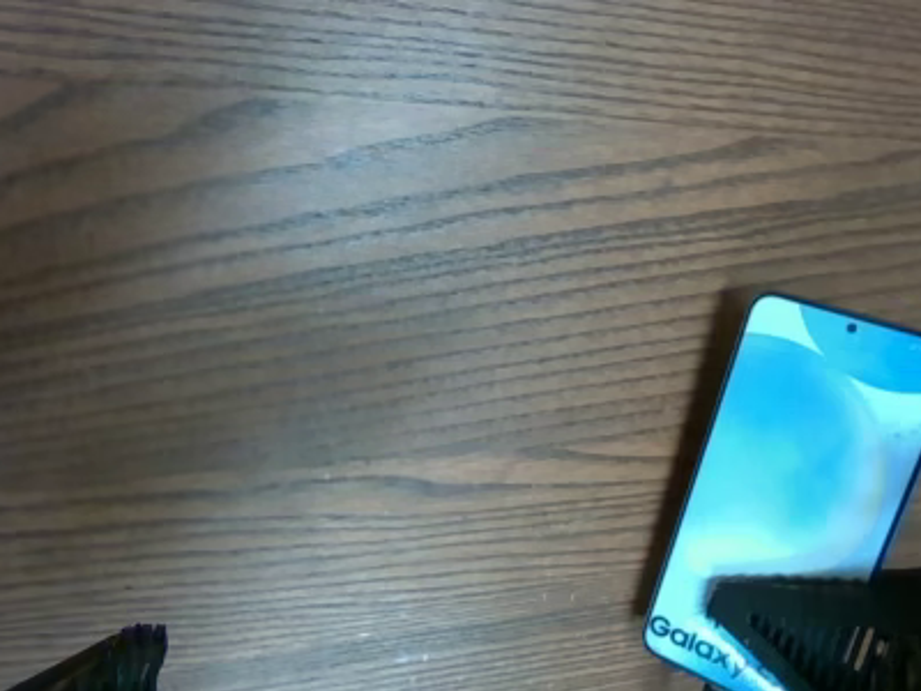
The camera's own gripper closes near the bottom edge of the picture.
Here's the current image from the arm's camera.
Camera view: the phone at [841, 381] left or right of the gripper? right
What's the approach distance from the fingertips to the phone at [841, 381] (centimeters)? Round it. 19
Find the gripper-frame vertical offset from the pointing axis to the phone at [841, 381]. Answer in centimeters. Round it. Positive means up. -4
